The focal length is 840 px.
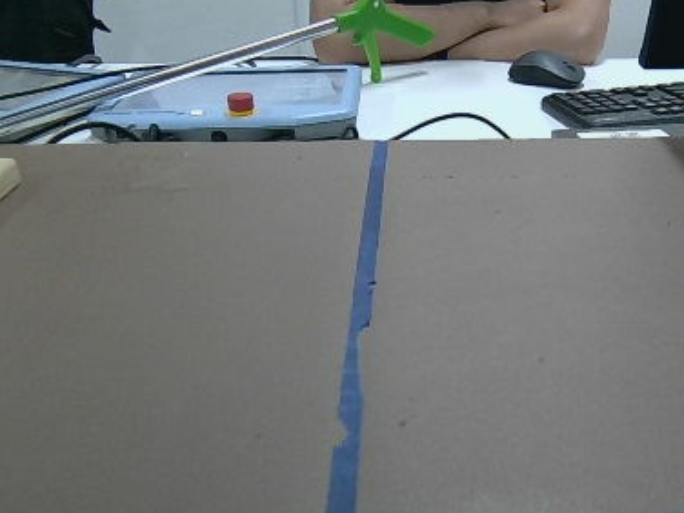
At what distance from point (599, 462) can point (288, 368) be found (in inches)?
5.40

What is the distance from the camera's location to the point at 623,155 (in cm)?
58.1

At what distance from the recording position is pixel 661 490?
280 mm

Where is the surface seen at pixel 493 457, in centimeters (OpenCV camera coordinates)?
(5.5, 7.4, 30.1)

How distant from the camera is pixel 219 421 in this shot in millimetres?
333

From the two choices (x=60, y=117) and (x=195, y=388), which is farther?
(x=60, y=117)

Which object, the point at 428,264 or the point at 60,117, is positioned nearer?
the point at 428,264

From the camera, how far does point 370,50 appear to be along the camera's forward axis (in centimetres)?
115.2

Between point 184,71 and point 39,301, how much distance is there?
0.635 meters

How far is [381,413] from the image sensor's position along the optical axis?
33.0 cm

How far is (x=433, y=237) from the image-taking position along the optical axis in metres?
0.476

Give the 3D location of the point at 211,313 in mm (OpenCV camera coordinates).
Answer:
(-61, 27, 409)

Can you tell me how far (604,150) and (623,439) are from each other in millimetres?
330

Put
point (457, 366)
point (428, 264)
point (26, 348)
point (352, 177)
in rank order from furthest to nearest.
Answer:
point (352, 177), point (428, 264), point (26, 348), point (457, 366)

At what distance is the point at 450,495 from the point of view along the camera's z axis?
28.5cm

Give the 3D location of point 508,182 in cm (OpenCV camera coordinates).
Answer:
(10.9, -4.8, 54.5)

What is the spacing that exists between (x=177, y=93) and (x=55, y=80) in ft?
0.589

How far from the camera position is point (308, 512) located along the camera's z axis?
28.3 cm

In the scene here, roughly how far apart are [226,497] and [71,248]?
235 millimetres

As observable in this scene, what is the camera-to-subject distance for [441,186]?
54.4 centimetres

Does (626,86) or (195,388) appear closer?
(195,388)

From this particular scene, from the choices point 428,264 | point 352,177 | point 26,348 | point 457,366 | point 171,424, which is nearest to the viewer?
point 171,424

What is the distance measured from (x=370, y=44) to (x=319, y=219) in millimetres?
697
